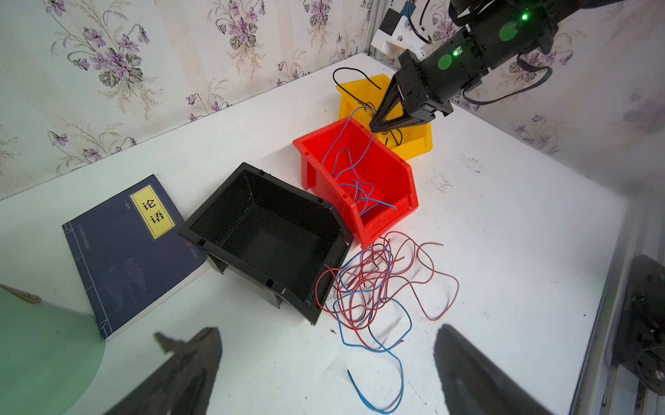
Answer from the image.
Question: Going 30 inches along the direction the fingers point: short of the yellow bin near (x=414, y=137) still? Write 1 for yes and 0 for no.
Answer: 0

Question: Going 30 inches along the direction the fingers point: short of the red bin near (x=382, y=169) still? Write 1 for yes and 0 for no.
Answer: 0

Question: Going 20 inches along the direction the fingers point: short of the black bin near (x=266, y=229) still? Write 1 for yes and 0 for no.
Answer: 0

Question: Going 20 inches along the direction the fingers point: short of the yellow label still? Write 1 for yes and 0 for no.
Answer: 0

Question: Going 3 inches along the direction the fingers point: short of the dark blue book still? Write 1 for yes and 0 for no.
Answer: 1

